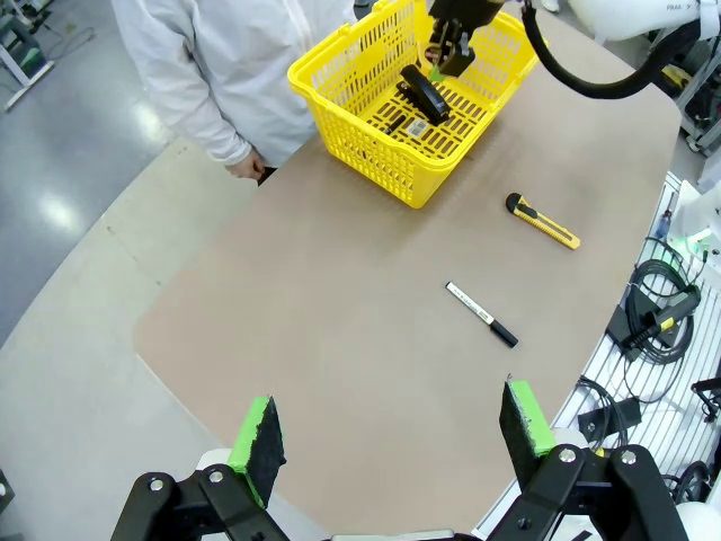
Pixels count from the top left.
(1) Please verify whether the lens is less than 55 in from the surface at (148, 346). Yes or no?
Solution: yes
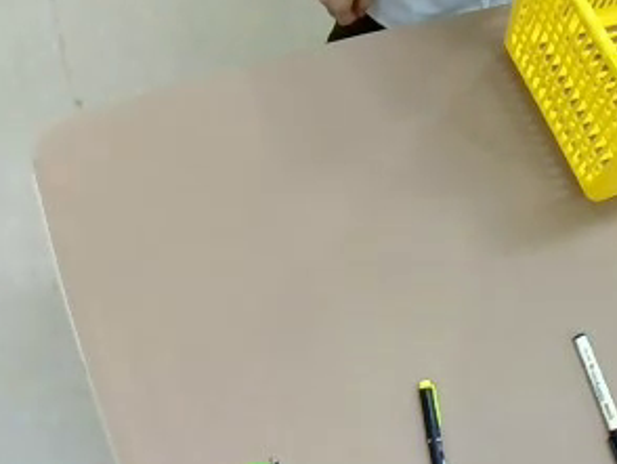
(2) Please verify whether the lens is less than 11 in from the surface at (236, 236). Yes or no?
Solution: no
